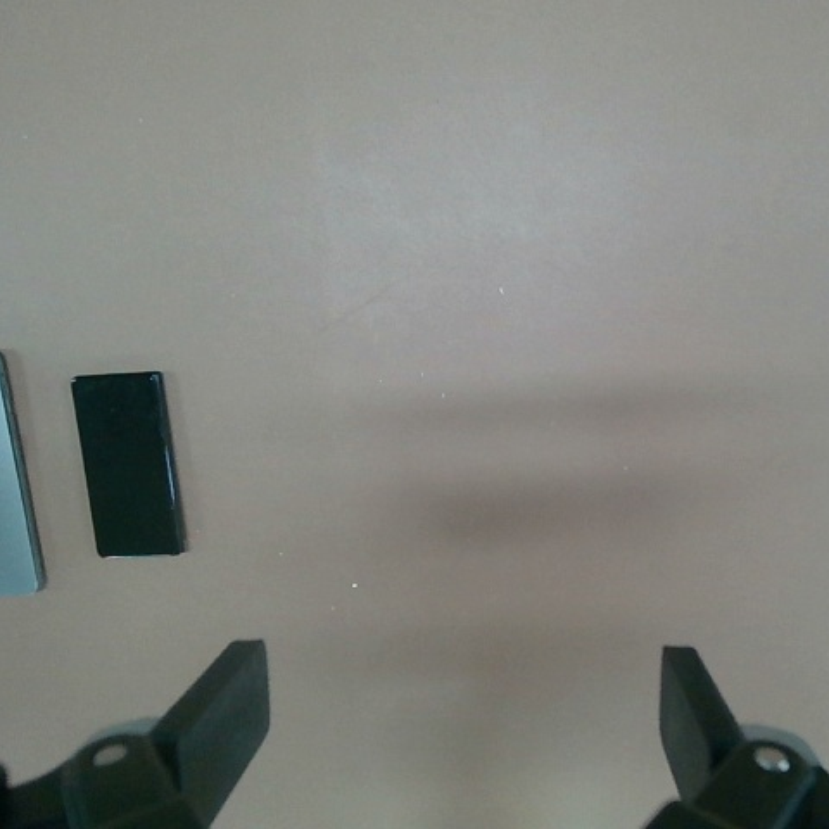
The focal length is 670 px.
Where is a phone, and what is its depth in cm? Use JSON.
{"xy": [121, 413], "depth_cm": 54.1}
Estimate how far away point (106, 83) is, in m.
0.501
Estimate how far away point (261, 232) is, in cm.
52.3
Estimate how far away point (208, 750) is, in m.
0.121
